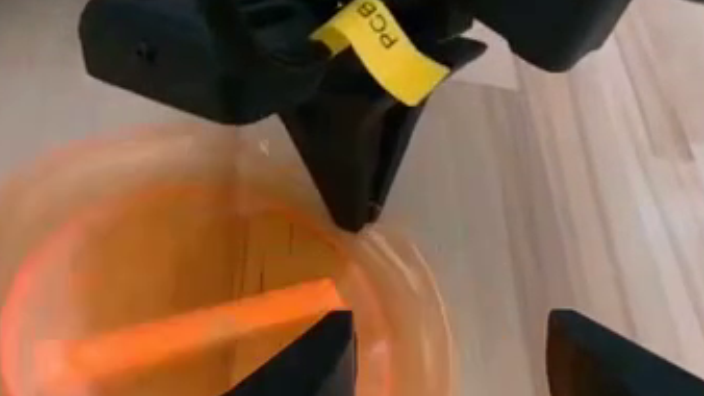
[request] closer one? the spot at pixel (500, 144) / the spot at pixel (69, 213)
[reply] the spot at pixel (69, 213)
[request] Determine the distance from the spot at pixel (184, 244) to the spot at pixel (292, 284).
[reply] 1.6 inches
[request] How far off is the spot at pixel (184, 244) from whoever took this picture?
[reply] 9.7 inches
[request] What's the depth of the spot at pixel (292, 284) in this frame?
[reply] 9.7 inches
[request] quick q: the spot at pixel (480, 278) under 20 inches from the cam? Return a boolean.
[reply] true
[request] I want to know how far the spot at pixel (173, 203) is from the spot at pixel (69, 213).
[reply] 1.4 inches
